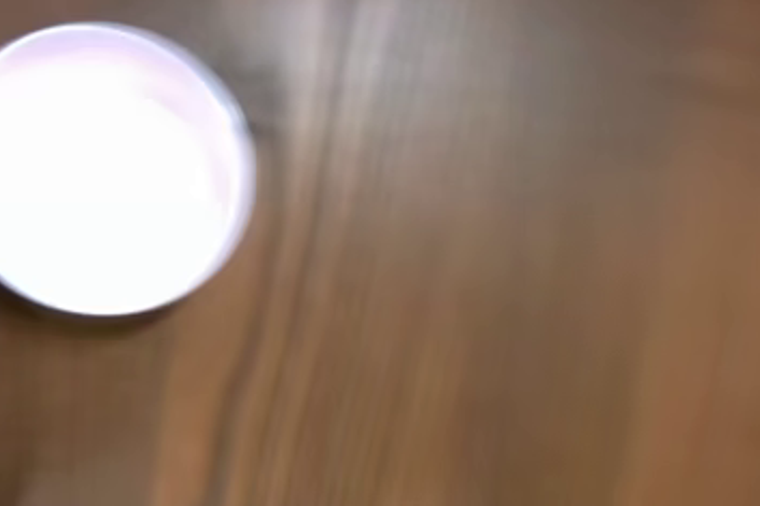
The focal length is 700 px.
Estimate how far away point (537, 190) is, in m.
0.399
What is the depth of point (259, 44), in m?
0.351
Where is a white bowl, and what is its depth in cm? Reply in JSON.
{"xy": [95, 156], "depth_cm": 33.3}
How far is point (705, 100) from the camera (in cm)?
42.6
